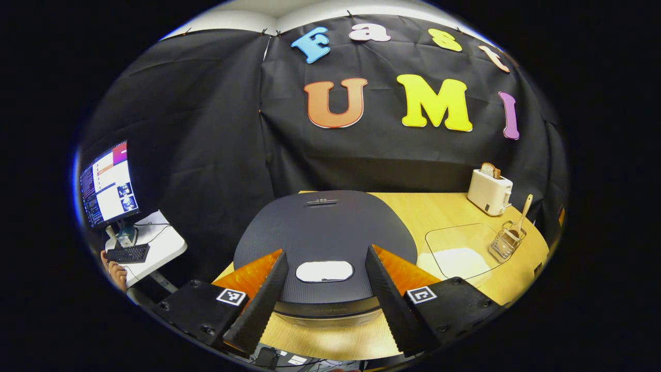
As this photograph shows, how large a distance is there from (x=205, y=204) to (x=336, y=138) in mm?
769

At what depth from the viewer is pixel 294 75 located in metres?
0.717

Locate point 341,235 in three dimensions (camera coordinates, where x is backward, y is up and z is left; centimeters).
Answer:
(-20.0, -6.8, -1.5)

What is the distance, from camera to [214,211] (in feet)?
2.362

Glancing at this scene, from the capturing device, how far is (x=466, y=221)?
41.6cm

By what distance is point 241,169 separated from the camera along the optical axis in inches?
31.49

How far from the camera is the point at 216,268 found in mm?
724

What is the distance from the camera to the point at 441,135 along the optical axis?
1.785ft

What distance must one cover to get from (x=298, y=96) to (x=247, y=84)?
0.335 meters

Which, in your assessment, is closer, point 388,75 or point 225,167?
point 388,75

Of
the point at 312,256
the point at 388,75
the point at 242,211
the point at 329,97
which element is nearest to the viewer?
the point at 312,256

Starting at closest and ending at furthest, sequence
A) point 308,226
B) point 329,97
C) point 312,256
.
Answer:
point 312,256 → point 308,226 → point 329,97

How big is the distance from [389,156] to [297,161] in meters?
0.456

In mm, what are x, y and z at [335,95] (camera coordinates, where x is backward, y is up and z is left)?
(-675, 509, -32)

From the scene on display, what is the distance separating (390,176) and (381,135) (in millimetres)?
213

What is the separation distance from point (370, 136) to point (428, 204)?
16.21 inches

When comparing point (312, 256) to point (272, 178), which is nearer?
point (312, 256)

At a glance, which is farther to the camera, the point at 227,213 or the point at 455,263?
the point at 227,213

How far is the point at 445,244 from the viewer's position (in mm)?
345

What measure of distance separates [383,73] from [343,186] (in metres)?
0.659

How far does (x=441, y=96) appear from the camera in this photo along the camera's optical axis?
463 millimetres

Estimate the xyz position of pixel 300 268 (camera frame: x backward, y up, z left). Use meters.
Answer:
(-0.150, -0.095, 0.030)

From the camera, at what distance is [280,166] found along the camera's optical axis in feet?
2.847
